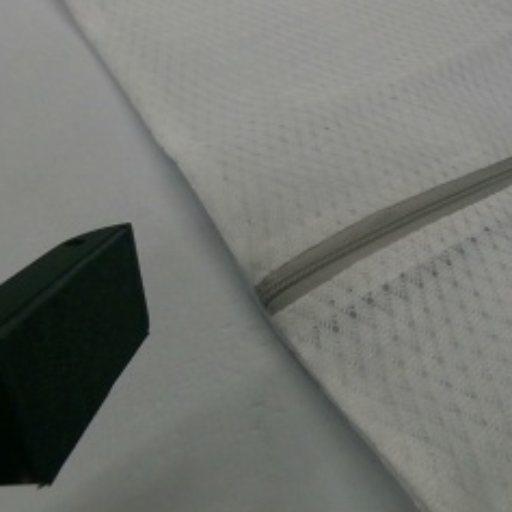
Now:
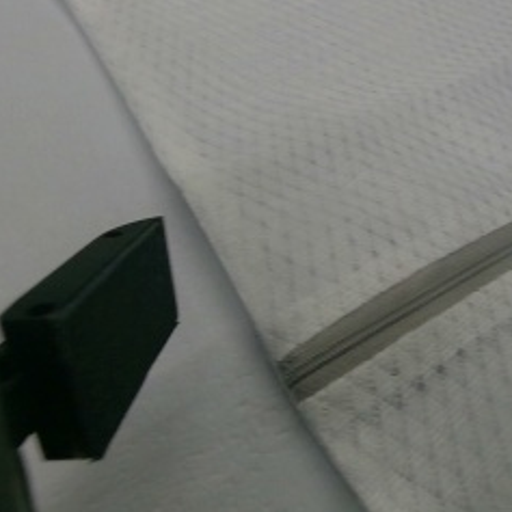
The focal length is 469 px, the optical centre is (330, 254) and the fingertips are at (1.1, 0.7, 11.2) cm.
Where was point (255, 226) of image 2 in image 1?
[236, 186]
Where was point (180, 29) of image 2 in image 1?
[174, 42]
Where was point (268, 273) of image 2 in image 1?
[247, 220]
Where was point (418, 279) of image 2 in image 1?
[368, 222]
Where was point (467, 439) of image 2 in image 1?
[409, 340]
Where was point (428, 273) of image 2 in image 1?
[377, 217]
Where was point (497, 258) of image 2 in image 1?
[436, 206]
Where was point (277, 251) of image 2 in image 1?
[254, 204]
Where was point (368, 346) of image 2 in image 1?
[327, 270]
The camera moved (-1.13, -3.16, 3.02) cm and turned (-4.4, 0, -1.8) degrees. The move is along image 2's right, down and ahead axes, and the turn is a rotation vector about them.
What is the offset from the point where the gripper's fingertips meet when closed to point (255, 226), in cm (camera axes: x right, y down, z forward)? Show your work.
In image 1: (236, 186)
Lens distortion: small
With the camera's turn undone = (236, 186) rotated by (4.4, 0, 1.8) degrees = (237, 146)
Parallax in y = 146 - 226 = -80 px
Pixels from centre = 146 - 254 = -108 px
Depth = (focal length * move down - pixels from centre * move ahead) / parallax = (469 * (-3.16) - (-108) * 3.02) / (-80) = (-1482.04 - (-326.16)) / (-80) = -1155.88 / (-80) = 14.4 cm
Right of the camera = (x - centre x) * depth / focal length = (255 - 330) * 14.4 / 469 = -2.3 cm
Down from the camera = (y - centre y) * depth / focal length = (226 - 254) * 14.4 / 469 = -0.9 cm
From the fingertips = (right, down, depth) - fingertips = (-2.3, -0.9, 14.4) - (1.1, 0.7, 11.2) = (-3.4, -1.6, 3.2) cm
Would the fingertips close on that exact spot? no
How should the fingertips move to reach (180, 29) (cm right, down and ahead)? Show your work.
In image 1: (174, 42)
Lens distortion: small
With the camera's turn undone = (174, 42) rotated by (4.4, 0, 1.8) degrees = (175, -8)
Parallax in y = -8 - 29 = -37 px
Pixels from centre = -8 - 254 = -262 px
Depth = (focal length * move down - pixels from centre * move ahead) / parallax = (469 * (-3.16) - (-262) * 3.02) / (-37) = (-1482.04 - (-791.24)) / (-37) = -690.8 / (-37) = 18.7 cm
Right of the camera = (x - centre x) * depth / focal length = (180 - 330) * 18.7 / 469 = -6.0 cm
Down from the camera = (y - centre y) * depth / focal length = (29 - 254) * 18.7 / 469 = -9.0 cm
From the fingertips = (right, down, depth) - fingertips = (-6.0, -9.0, 18.7) - (1.1, 0.7, 11.2) = (-7.1, -9.7, 7.5) cm
Would the fingertips close on that exact spot? no
